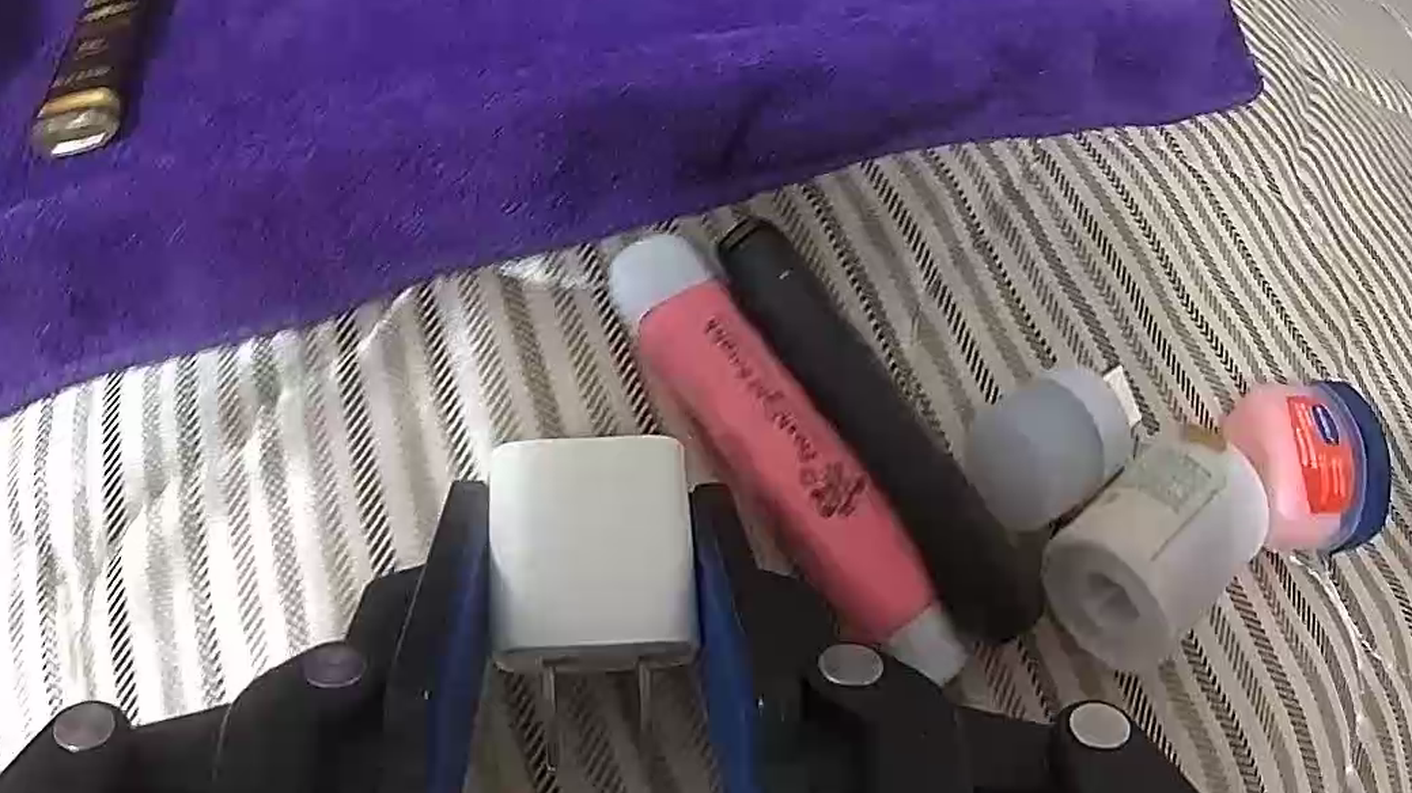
<question>Suppose a lens blur is added that grows stronger with distance from the camera. Which of the dark small tube located at (98, 45) or the charger would be more blurred?</question>
<answer>The dark small tube.</answer>
<question>Which way would a fan aimed from the white roll at the pink tube located at (778, 439) push the air, left or right as seen by the camera?</question>
<answer>Left.</answer>
<question>Would you be wrong to say the grey cap located at (1043, 446) is in neither the centre nor the right of the picture?</question>
<answer>Yes.</answer>
<question>Viewing this image upside down (turned, not mirrored), which side of the charger is the black tube located at (873, 425) on, right or left?</question>
<answer>Left.</answer>
<question>Consider two statements: the dark small tube located at (98, 45) is to the right of the white roll, and the dark small tube located at (98, 45) is to the left of the white roll. Which statement fails, the second claim or the first claim?</question>
<answer>The first claim.</answer>
<question>If the camera were level and pointing due south, would the purple towel located at (465, 59) be toward the west or east?</question>
<answer>East.</answer>
